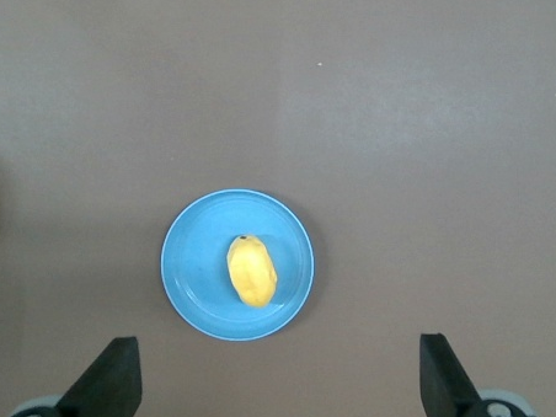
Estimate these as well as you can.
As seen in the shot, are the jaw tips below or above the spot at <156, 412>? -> above
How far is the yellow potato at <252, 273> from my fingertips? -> 41.7 centimetres
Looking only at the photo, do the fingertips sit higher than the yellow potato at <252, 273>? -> no
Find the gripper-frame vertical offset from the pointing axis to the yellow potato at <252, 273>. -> down by 11.1 centimetres
